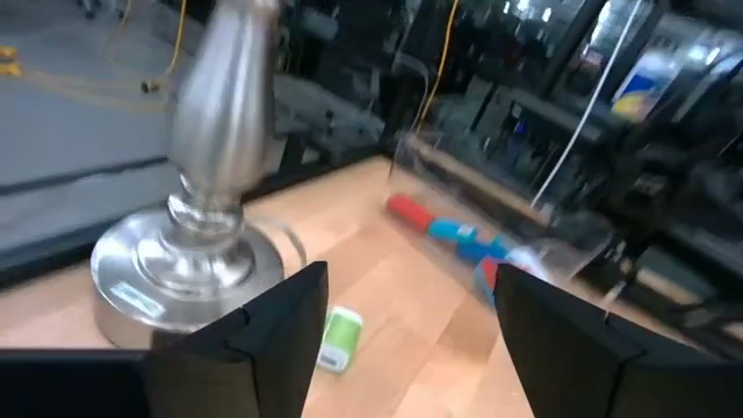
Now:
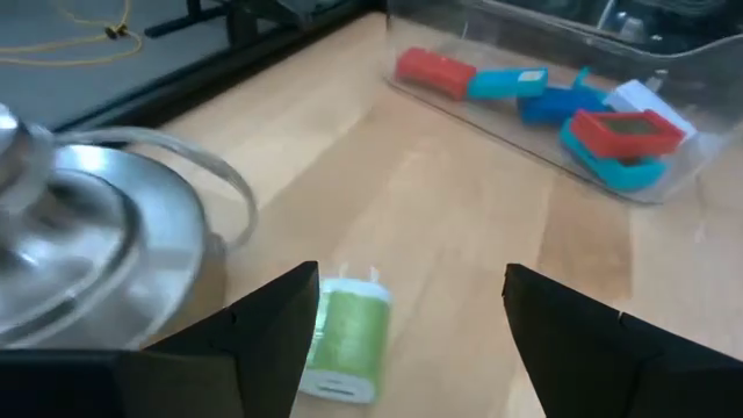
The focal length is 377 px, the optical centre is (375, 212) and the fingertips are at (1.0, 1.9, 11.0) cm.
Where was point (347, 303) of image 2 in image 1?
[342, 319]
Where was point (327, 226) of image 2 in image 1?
[332, 286]
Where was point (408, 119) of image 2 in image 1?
[387, 238]
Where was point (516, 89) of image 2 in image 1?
[456, 237]
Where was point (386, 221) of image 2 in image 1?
[364, 292]
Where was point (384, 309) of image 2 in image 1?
[358, 328]
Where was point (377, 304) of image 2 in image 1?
[355, 325]
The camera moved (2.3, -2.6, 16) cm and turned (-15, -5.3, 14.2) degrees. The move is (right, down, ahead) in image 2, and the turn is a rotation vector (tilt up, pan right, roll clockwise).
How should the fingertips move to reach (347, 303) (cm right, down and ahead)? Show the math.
Same point in image 1: (342, 319)
Lens distortion: small
With the camera's turn undone = (342, 319) rotated by (15, 5.3, -14.2) degrees = (392, 219)
Disparity in y = 219 - 303 = -84 px
Pixels from centre = 219 - 212 = 7 px
Depth = (focal length × move down - pixels from centre × move ahead) / disparity = (377 × (-2.6) - 7 × 16) / (-84) = (-980.2 - 112) / (-84) = -1092.2 / (-84) = 13.0 cm
Right of the camera = (x - centre x) × depth / focal length = (347 - 375) × 13.0 / 377 = -1.0 cm
Down from the camera = (y - centre y) × depth / focal length = (303 - 212) × 13.0 / 377 = 3.1 cm
From the fingertips = (right, down, depth) - fingertips = (-1.0, 3.1, 13.0) - (1.0, 1.9, 11.0) = (-2.0, 1.2, 2.0) cm
Between the fingers? no
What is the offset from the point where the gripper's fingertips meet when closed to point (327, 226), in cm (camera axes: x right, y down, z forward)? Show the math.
Same point in image 1: (332, 286)
Lens distortion: small
With the camera's turn undone = (332, 286) rotated by (15, 5.3, -14.2) degrees = (374, 191)
Disparity in x = 374 - 327 = 47 px
Pixels from centre = 374 - 375 = -1 px
Depth = (focal length × move right - pixels from centre × move ahead) / disparity = (377 × 2.3 - (-1) × 16) / 47 = (867.1 - (-16)) / 47 = 883.1 / 47 = 18.8 cm
Right of the camera = (x - centre x) × depth / focal length = (327 - 375) × 18.8 / 377 = -2.4 cm
Down from the camera = (y - centre y) × depth / focal length = (226 - 212) × 18.8 / 377 = 0.7 cm
From the fingertips = (right, down, depth) - fingertips = (-2.4, 0.7, 18.8) - (1.0, 1.9, 11.0) = (-3.4, -1.2, 7.8) cm
Between the fingers? no
